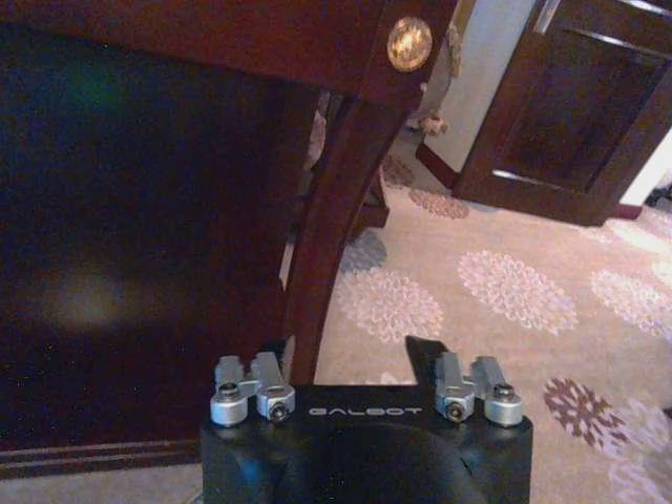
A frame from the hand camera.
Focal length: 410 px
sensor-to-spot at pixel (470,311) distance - 1.30 metres
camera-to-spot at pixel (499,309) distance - 1.35 metres
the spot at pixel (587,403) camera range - 1.08 metres
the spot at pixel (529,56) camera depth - 1.69 metres
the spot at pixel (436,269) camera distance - 1.46 metres
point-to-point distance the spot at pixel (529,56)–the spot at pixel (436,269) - 1.01 metres
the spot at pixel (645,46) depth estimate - 1.69 metres
